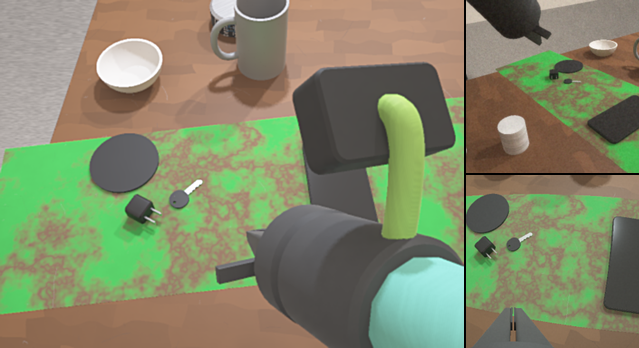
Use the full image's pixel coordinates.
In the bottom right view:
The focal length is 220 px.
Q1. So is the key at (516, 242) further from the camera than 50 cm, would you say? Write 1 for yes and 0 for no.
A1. 0

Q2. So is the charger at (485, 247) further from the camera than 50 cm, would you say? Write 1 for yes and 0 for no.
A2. 0

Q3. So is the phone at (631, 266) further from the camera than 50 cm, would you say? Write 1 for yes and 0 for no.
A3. 0

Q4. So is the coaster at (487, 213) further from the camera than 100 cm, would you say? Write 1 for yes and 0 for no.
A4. 0

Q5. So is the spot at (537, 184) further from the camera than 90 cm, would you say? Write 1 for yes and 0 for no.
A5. 0

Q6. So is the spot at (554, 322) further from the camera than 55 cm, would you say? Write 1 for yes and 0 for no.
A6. 0

